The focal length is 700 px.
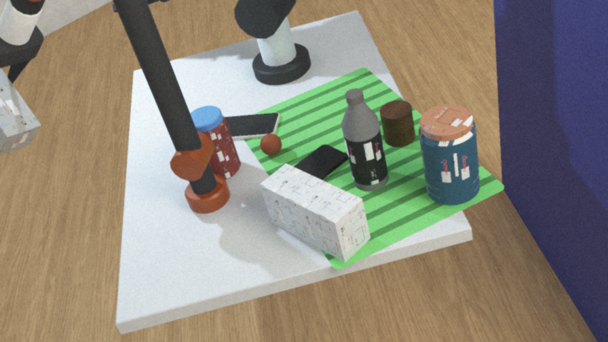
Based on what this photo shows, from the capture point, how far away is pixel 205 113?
129.7 cm

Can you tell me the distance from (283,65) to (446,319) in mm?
833

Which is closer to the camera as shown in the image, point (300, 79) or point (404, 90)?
point (300, 79)

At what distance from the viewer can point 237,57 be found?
1718 mm

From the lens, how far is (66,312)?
2222mm

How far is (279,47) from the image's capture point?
154.6 centimetres

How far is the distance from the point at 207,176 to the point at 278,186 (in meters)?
0.164

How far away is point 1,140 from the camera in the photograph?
121.7 cm

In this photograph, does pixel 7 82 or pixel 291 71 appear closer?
pixel 7 82

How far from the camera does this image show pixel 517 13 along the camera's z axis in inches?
66.23

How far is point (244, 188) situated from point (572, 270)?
949 mm

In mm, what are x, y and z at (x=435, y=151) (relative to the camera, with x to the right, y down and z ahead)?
(205, -30, 1094)

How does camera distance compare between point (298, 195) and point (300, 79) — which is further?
point (300, 79)

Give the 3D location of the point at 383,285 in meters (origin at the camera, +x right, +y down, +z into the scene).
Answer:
(0.231, 0.331, 2.031)

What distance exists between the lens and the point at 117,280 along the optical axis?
228.5cm

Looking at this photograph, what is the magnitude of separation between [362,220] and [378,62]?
558 millimetres

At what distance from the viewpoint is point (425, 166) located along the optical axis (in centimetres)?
114.2
